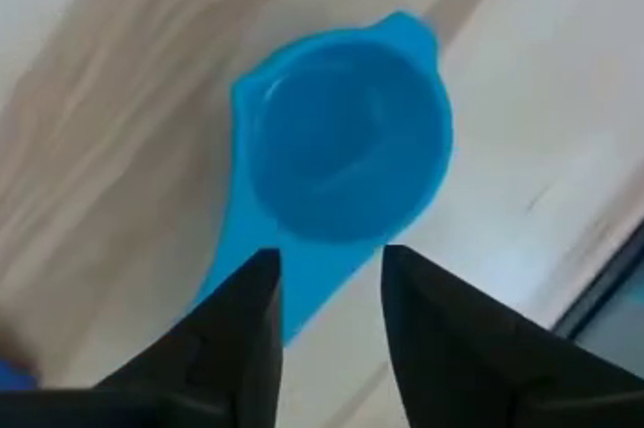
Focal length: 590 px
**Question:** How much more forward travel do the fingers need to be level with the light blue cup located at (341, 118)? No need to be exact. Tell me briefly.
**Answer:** Around 0.09m forward.

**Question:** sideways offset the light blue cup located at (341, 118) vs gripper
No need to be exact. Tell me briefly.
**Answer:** Roughly 0.01m right.

